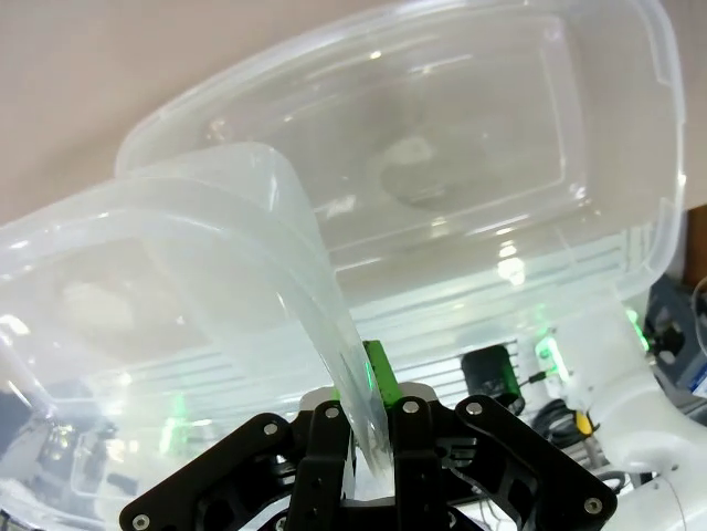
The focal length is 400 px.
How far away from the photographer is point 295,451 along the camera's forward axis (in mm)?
99

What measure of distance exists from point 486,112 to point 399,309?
0.188m

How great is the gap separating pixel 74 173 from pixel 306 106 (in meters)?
0.214

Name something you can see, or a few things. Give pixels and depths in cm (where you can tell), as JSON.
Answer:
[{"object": "pinched wall", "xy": [315, 321]}, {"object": "tub", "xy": [442, 111], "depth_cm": 26.3}]

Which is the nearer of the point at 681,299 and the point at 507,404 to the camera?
the point at 507,404

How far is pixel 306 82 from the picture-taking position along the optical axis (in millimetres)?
253

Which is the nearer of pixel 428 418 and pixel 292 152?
pixel 428 418

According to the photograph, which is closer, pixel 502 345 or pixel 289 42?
pixel 289 42

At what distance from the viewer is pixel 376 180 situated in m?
0.294

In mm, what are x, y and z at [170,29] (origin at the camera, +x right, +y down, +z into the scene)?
(-130, -172, 224)

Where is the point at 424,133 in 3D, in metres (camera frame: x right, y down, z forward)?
(0.051, -0.101, 0.273)

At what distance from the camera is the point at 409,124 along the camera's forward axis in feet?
0.883

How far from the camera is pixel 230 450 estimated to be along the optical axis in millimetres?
91

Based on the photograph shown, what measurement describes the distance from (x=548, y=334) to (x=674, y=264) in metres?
1.383

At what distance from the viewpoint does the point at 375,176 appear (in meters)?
0.292

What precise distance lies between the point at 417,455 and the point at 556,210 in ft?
0.932

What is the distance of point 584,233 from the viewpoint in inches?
12.44

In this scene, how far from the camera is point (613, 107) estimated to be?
252 mm
